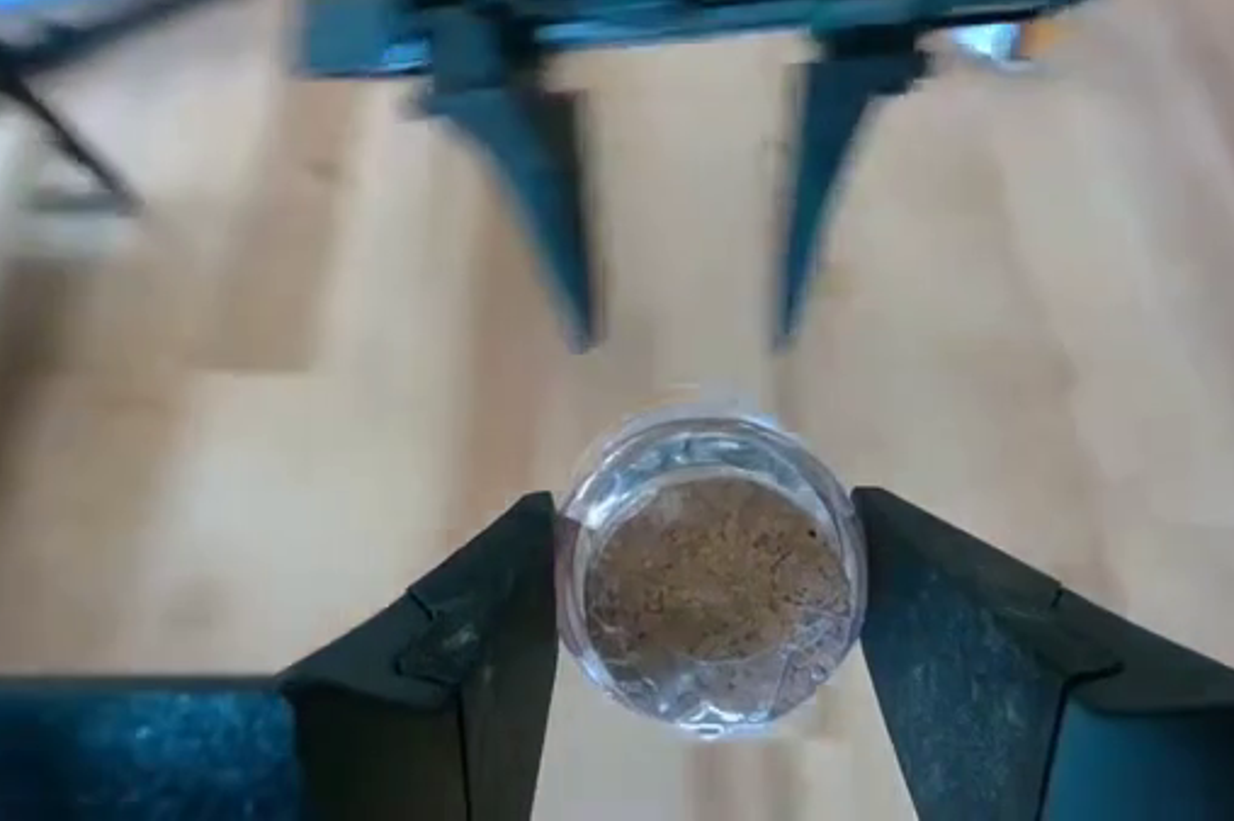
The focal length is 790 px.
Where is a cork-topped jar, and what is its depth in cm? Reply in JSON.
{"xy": [710, 545], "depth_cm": 9.2}
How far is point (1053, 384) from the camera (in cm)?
26.7
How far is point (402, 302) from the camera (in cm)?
29.9
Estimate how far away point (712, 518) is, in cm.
9.2
